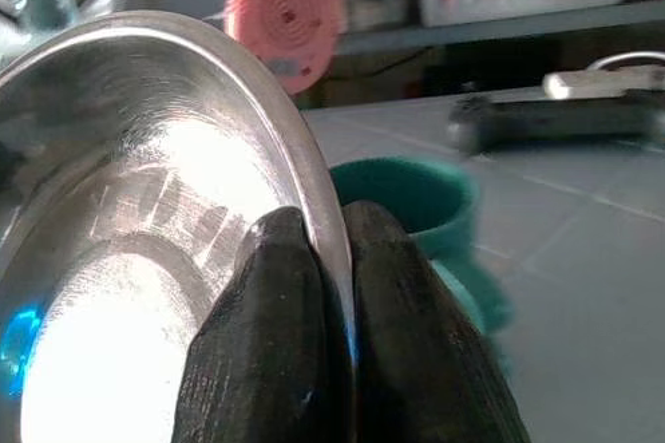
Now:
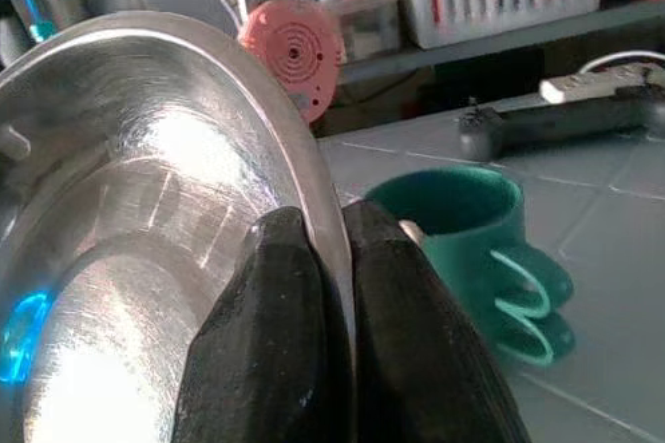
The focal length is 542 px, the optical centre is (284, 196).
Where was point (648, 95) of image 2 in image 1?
[656, 101]
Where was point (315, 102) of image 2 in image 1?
[306, 71]
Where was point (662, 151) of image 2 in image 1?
[661, 164]
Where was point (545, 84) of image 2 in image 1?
[553, 78]
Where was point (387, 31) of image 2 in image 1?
[392, 2]
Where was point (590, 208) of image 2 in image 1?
[571, 216]
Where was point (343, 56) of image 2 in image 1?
[342, 25]
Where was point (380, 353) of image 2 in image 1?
on the gripper
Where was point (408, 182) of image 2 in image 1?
[364, 170]
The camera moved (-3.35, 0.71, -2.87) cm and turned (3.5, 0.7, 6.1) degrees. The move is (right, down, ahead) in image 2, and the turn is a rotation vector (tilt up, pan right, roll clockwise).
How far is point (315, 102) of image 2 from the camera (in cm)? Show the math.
Match in image 1: (306, 71)
Lens distortion: small
With the camera's turn undone = (306, 71) rotated by (-3.5, -0.7, -6.1) degrees = (288, 104)
Disparity in x = 288 - 315 = -27 px
Pixels from centre = 288 - 284 = 4 px
Depth = (focal length * move right - pixels from centre * move ahead) / disparity = (542 * (-3.35) - 4 * (-2.87)) / (-27) = (-1815.7 - (-11.48)) / (-27) = -1804.22 / (-27) = 66.8 cm
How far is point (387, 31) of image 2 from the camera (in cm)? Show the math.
Match in image 1: (392, 2)
Lens distortion: small
With the camera's turn undone = (392, 2) rotated by (-3.5, -0.7, -6.1) degrees = (364, 29)
Disparity in x = 364 - 387 = -23 px
Pixels from centre = 364 - 284 = 80 px
Depth = (focal length * move right - pixels from centre * move ahead) / disparity = (542 * (-3.35) - 80 * (-2.87)) / (-23) = (-1815.7 - (-229.6)) / (-23) = -1586.1 / (-23) = 69.0 cm
